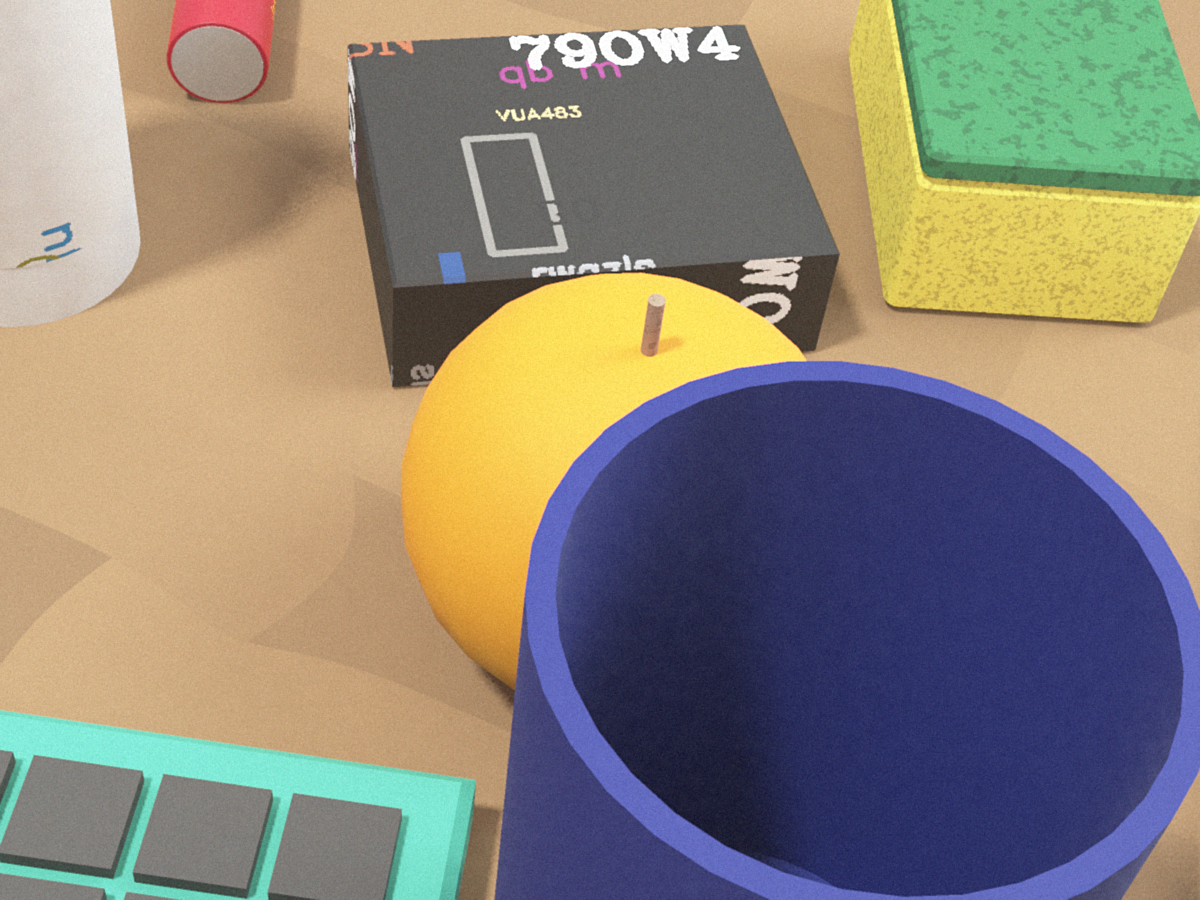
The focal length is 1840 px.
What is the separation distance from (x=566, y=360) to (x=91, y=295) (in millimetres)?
126

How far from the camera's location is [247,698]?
297mm

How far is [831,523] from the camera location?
0.730ft

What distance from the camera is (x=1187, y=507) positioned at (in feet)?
1.123

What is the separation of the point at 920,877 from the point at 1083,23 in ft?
0.626

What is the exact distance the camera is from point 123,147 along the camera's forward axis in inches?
13.39

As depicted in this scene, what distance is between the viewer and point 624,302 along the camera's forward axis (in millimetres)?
273

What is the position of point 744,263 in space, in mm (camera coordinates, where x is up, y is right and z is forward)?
(34, 26, 337)

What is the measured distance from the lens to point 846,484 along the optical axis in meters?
0.217

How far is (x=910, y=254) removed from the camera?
0.358m

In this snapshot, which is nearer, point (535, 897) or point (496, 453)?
point (535, 897)

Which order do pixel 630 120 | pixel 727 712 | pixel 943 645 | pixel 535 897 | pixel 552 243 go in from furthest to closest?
1. pixel 630 120
2. pixel 552 243
3. pixel 727 712
4. pixel 943 645
5. pixel 535 897

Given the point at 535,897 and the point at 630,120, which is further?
the point at 630,120

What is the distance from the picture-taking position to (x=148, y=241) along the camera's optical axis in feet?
1.194

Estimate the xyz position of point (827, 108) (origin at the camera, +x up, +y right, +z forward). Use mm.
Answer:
(76, 51, 411)

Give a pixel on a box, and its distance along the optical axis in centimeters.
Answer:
(576, 178), 34.6 centimeters

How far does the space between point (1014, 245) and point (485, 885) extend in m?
0.163

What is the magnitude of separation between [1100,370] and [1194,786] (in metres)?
0.094
